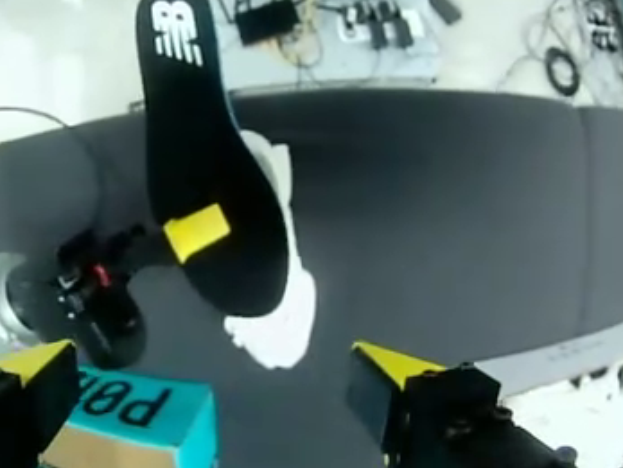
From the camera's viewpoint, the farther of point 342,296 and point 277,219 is point 342,296.
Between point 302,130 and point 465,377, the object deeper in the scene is point 302,130.
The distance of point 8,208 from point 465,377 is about 678mm.
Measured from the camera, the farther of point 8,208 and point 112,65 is point 112,65.
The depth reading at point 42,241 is 492mm.
